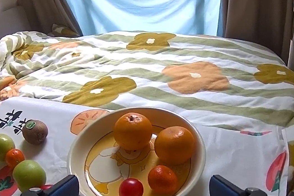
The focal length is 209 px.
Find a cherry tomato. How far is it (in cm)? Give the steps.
Pixel: (130, 190)
Edges: (118, 189), (143, 192)
Apparent span = √((143 − 118)² + (192 − 189)²) = 25 px
True span ≈ 3.2 cm
Depth = focal length × true span ÷ apparent span = 209 × 3.2 ÷ 25 = 26.8 cm
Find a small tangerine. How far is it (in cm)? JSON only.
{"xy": [162, 179], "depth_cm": 25.2}
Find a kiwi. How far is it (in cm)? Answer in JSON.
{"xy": [35, 132], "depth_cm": 35.3}
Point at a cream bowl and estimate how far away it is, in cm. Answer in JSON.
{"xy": [81, 140], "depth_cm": 32.5}
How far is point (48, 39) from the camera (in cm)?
137.4
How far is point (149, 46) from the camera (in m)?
1.119
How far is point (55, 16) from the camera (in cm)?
159.4
